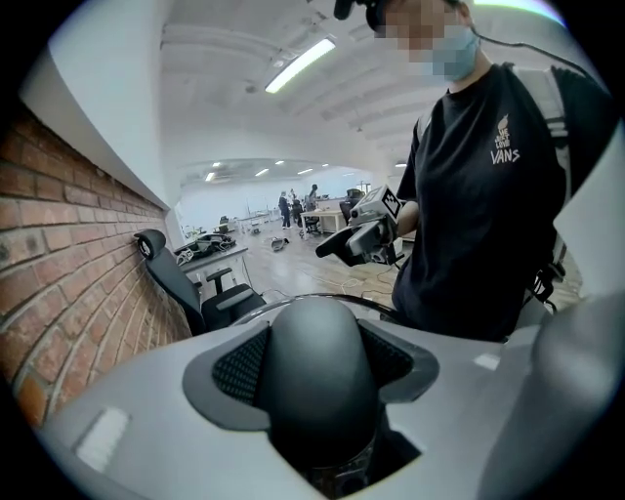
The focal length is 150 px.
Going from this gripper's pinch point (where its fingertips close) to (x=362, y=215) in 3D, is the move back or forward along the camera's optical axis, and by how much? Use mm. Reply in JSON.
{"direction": "forward", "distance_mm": 185}

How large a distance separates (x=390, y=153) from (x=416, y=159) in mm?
6124

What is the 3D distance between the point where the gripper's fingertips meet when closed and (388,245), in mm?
232

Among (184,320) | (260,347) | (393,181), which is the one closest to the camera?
(260,347)

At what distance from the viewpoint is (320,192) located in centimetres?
498.6

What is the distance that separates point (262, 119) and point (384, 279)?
373.7 cm

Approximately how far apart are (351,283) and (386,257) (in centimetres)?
178.8

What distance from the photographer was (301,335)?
94 millimetres

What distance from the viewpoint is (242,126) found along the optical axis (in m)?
2.193

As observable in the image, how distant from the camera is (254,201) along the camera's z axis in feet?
16.509

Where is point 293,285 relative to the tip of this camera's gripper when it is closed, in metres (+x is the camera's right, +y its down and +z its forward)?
(-0.280, 0.491, 1.974)

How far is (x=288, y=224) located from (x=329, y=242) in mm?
4542

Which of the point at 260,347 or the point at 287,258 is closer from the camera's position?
the point at 260,347

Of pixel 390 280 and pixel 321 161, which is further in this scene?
pixel 321 161

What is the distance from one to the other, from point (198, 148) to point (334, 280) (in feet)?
10.363

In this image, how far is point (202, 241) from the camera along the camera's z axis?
1.392 m

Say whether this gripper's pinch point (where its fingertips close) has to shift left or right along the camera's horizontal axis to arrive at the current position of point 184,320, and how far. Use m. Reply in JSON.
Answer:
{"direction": "left", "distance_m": 1.045}

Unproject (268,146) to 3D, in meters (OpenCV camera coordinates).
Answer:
(-0.922, -2.122, 2.648)

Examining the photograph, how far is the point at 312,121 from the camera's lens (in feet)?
9.883

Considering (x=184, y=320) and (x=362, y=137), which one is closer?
(x=184, y=320)

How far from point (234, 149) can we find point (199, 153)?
648mm

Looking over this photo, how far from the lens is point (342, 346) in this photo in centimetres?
8.6

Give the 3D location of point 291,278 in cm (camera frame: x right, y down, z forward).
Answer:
(-32.6, 48.2, 226.9)

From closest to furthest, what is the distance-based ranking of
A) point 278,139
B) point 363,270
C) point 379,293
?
point 379,293 → point 363,270 → point 278,139

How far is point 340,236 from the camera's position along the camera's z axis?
310 mm

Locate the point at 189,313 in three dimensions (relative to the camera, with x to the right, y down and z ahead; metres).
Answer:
(-0.762, 0.411, 0.714)

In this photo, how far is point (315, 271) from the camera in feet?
7.770
